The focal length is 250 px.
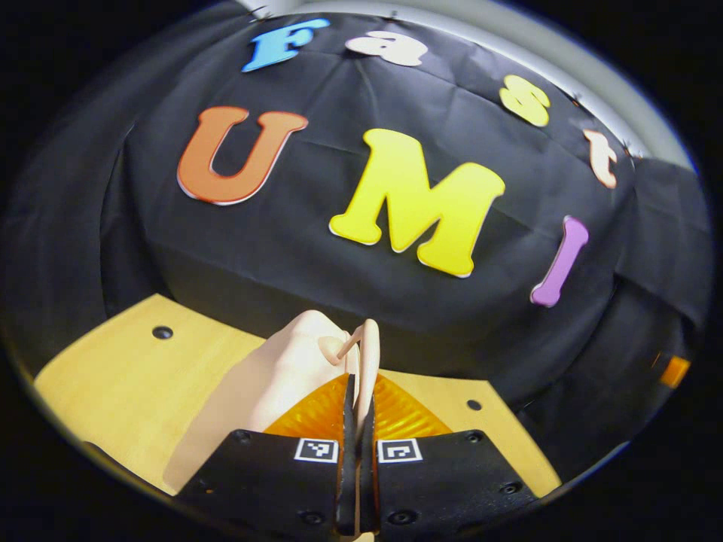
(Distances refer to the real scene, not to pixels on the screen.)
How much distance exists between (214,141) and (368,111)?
36.0 cm

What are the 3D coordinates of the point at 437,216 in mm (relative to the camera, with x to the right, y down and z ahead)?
(157, -129, 466)

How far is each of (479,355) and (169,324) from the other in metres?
0.806

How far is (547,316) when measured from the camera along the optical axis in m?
0.550

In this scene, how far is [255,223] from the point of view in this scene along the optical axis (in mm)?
450

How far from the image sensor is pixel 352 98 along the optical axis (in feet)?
1.309

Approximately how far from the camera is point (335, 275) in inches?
19.15

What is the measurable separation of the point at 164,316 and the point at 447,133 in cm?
81.7

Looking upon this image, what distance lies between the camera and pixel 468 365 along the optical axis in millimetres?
583

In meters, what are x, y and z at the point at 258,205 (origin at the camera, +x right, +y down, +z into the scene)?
(-0.212, -0.154, 0.442)

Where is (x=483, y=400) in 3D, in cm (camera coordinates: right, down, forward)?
(35.6, 42.9, 53.5)

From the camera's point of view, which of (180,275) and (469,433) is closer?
(469,433)

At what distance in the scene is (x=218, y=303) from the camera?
0.492 m

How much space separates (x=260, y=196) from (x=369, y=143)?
0.255 m

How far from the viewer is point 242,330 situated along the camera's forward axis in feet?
1.702

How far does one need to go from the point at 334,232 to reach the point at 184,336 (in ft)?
1.400

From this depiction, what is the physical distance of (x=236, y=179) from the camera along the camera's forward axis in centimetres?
42.5

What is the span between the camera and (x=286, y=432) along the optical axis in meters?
0.073

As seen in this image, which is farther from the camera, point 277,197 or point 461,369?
point 461,369

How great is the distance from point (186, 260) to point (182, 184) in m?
0.211

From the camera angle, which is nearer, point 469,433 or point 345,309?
point 469,433

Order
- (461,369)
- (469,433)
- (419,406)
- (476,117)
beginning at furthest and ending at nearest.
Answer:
1. (461,369)
2. (476,117)
3. (419,406)
4. (469,433)

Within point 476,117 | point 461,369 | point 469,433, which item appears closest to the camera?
point 469,433
